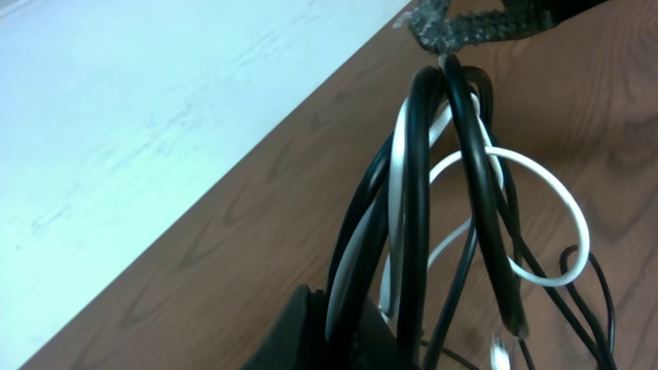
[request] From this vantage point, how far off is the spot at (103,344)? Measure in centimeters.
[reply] approx. 48 centimeters
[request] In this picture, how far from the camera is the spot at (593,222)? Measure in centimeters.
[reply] approx. 36 centimeters
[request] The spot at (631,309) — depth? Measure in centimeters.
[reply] approx. 30 centimeters
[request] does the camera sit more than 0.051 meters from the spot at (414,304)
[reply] yes
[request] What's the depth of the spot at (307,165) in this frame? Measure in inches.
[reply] approx. 23 inches
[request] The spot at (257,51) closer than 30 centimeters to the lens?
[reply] no
